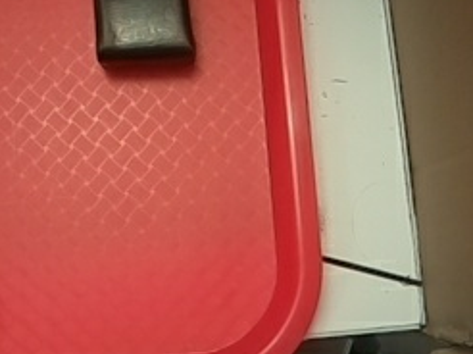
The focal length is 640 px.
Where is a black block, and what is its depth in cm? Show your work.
Pixel: (141, 2)
Edge pixels: (95, 8), (187, 3)
Size in the image = sqrt((187 - 95)^2 + (8 - 3)^2) = 92 px
True size: about 4.4 cm
Depth = focal length * true size / size in the image = 640 * 4.4 / 92 = 30.6 cm
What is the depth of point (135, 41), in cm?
30.0
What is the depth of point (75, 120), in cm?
31.0
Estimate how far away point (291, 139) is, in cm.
30.0
